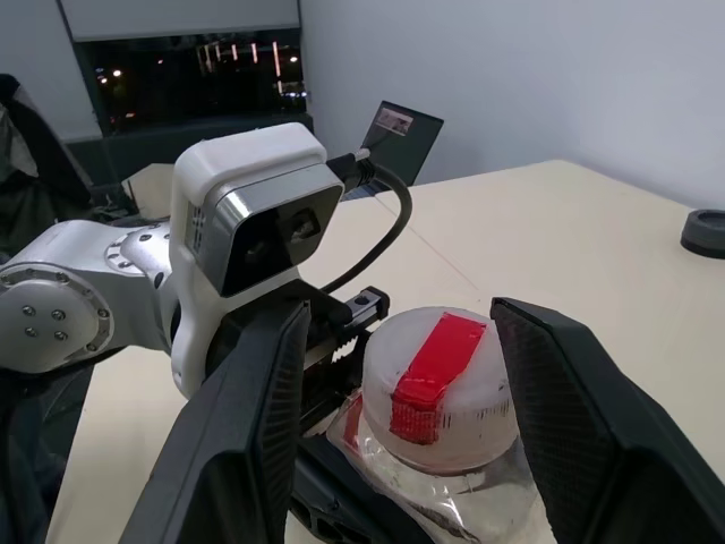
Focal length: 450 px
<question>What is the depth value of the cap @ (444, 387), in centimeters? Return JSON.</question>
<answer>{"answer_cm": 10.3}</answer>
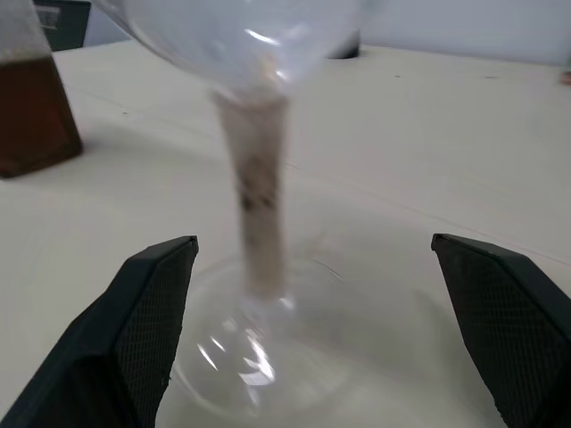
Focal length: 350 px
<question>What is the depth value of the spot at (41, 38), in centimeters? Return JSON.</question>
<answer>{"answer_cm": 22.5}</answer>
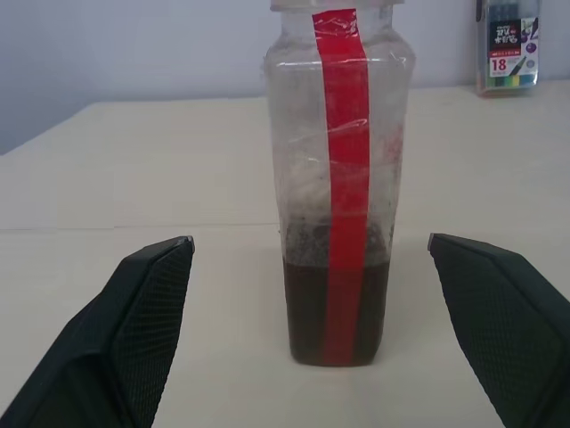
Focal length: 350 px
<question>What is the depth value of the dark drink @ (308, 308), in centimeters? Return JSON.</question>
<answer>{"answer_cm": 16.6}</answer>
